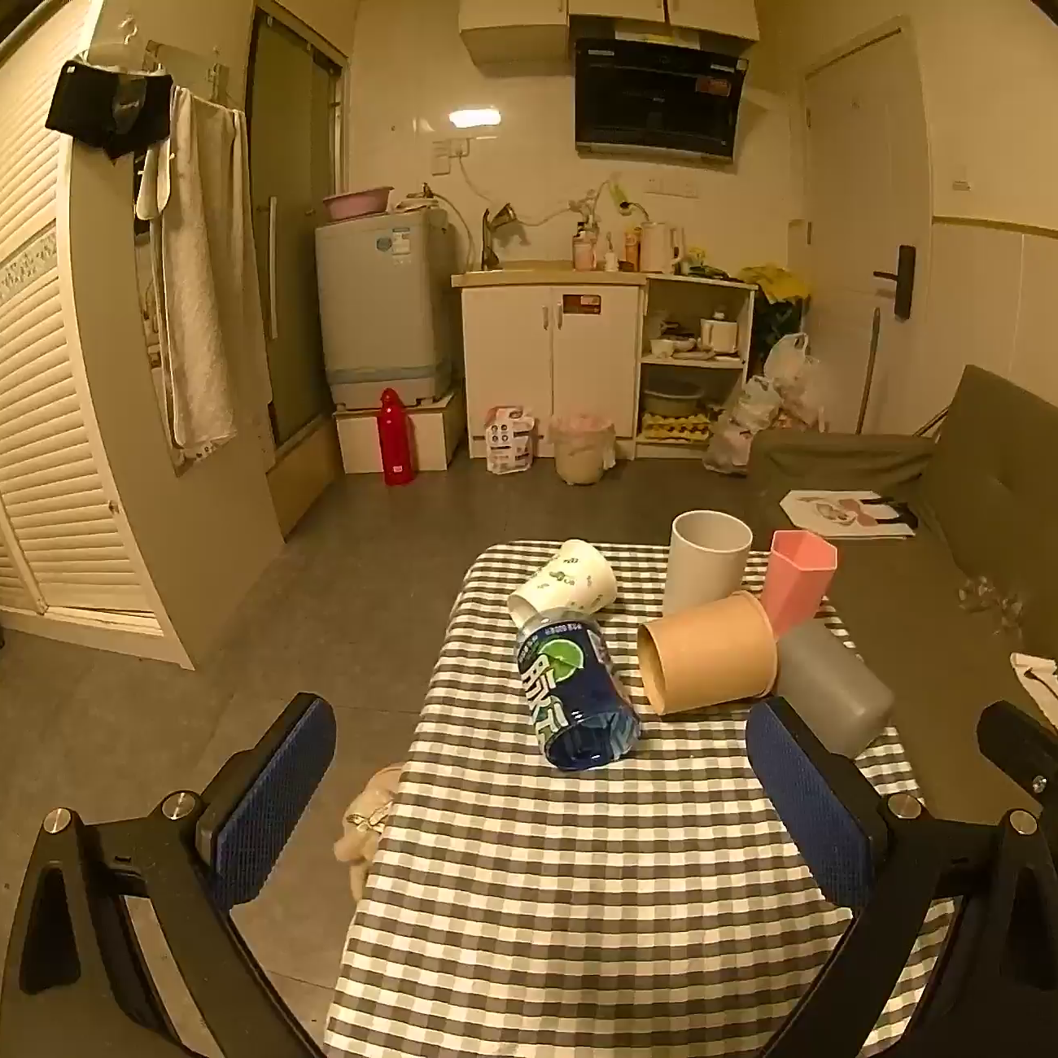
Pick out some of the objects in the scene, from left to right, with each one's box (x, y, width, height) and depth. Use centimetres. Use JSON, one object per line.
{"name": "white towel", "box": [137, 87, 136, 379], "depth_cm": 73.8}
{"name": "washing machine", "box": [316, 208, 145, 201], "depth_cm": 169.9}
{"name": "red bottle", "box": [377, 388, 39, 98], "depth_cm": 182.4}
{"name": "white paper cup", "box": [507, 540, 111, 87], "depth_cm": 43.5}
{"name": "blue plastic bottle", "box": [516, 610, 124, 162], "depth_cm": 29.7}
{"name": "trash bin", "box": [550, 415, 65, 70], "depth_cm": 180.3}
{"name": "brown paper cup", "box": [637, 592, 140, 123], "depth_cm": 33.5}
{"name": "white paper cup", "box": [662, 510, 91, 104], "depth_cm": 38.9}
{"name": "pink plastic cup", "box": [761, 530, 76, 106], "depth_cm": 37.7}
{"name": "gray cup", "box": [775, 619, 119, 140], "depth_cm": 30.5}

